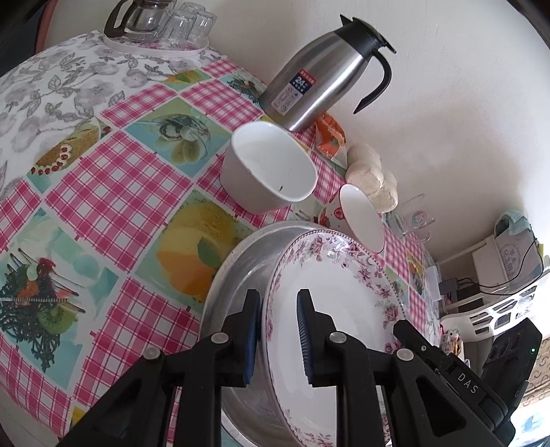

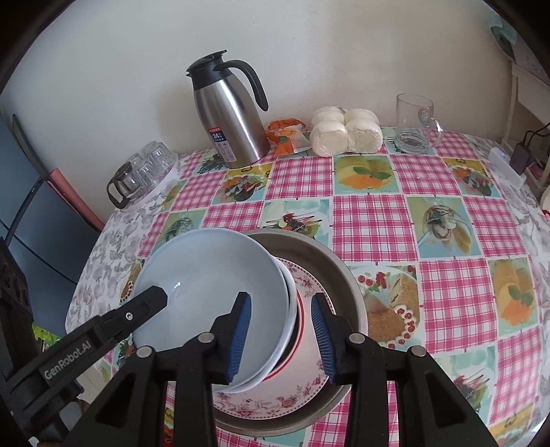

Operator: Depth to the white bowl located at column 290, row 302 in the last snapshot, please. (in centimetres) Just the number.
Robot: 12.3
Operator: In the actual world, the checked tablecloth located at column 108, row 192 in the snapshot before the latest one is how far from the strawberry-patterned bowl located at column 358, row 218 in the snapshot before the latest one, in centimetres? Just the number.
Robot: 34.3
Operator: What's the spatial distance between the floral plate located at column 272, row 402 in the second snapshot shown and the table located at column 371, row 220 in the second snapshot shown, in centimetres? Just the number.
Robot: 27.4
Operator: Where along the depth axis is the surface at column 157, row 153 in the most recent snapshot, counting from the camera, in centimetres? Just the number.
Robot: 53.5
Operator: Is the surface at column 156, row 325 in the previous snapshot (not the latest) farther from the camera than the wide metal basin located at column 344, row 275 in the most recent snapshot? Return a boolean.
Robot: False
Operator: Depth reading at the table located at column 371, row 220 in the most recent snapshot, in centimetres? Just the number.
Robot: 29.5
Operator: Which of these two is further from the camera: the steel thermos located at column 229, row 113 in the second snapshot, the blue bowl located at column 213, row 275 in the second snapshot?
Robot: steel thermos
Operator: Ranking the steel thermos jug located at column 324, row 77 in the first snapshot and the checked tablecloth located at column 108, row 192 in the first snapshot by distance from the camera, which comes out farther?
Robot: steel thermos jug
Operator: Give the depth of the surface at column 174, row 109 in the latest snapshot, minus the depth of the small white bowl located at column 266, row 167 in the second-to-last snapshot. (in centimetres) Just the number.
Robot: 19.7
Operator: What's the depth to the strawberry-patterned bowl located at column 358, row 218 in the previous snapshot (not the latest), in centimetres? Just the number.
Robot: 34.2
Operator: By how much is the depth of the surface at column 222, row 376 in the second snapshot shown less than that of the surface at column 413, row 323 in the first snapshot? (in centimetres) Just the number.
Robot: 34.3
